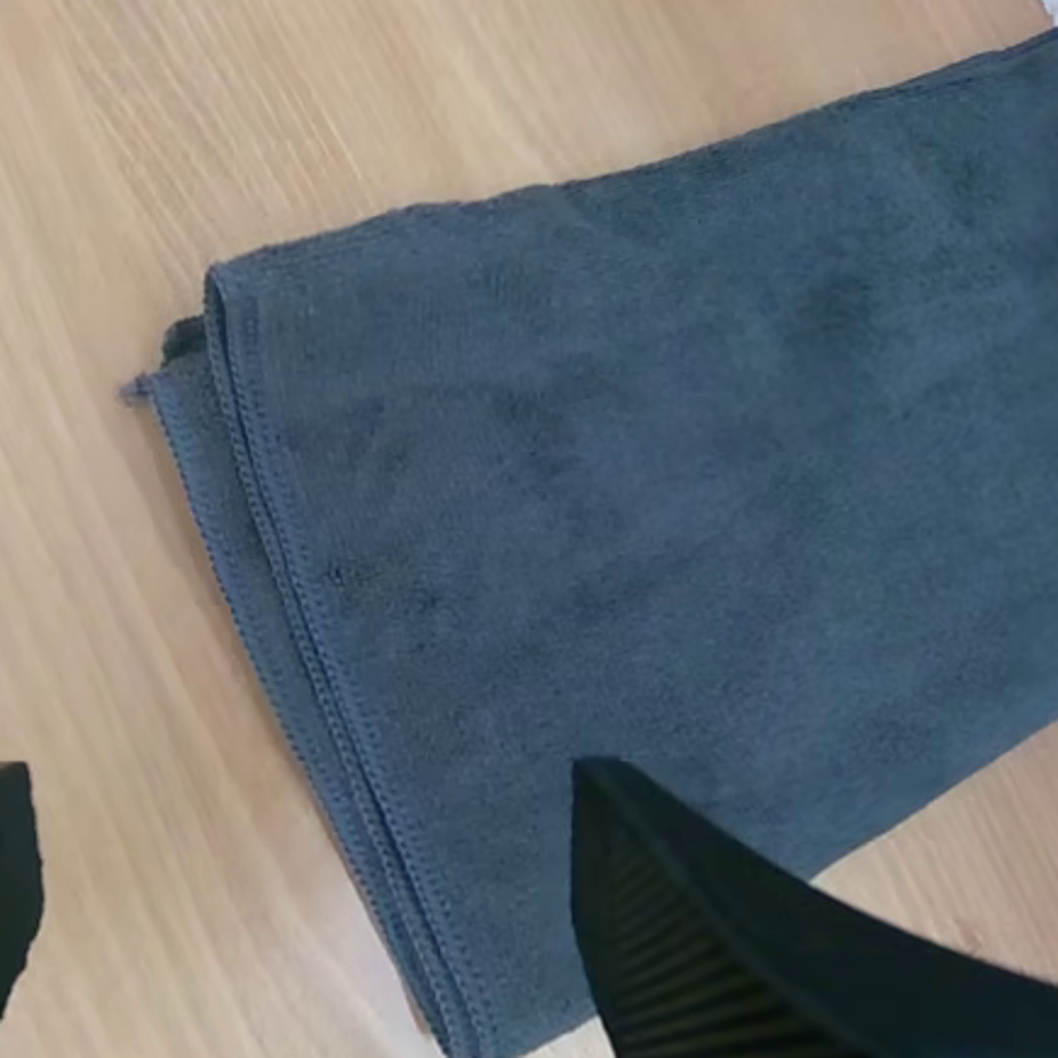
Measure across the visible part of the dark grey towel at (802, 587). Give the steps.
Actual size: about 19.4 cm
Edges: (638, 170), (894, 820)
Size in pixels = sqrt((894 - 638)^2 + (820 - 170)^2) = 699 px
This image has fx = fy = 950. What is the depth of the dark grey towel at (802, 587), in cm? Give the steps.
Depth = focal length * actual size / size in pixels = 950 * 19.4 / 699 = 26.4 cm
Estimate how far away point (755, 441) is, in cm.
26.4
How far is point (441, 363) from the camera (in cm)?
24.5
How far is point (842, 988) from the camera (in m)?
0.063
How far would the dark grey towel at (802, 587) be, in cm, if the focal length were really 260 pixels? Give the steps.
Depth = focal length * actual size / size in pixels = 260 * 19.4 / 699 = 7.2 cm
